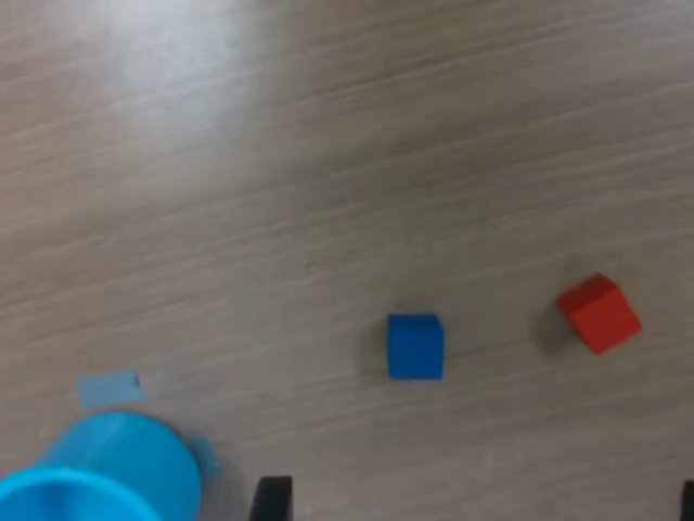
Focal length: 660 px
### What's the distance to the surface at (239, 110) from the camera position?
Measured from the camera, the surface at (239, 110) is 12.5 in away.

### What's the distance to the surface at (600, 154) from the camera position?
Measured from the camera, the surface at (600, 154) is 12.6 in away.

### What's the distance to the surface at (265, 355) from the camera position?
Measured from the camera, the surface at (265, 355) is 13.5 in away.

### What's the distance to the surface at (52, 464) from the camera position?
Measured from the camera, the surface at (52, 464) is 11.4 in away.

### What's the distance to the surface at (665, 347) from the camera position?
Measured from the camera, the surface at (665, 347) is 13.4 in away.

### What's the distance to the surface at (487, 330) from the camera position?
Measured from the camera, the surface at (487, 330) is 13.4 in away.

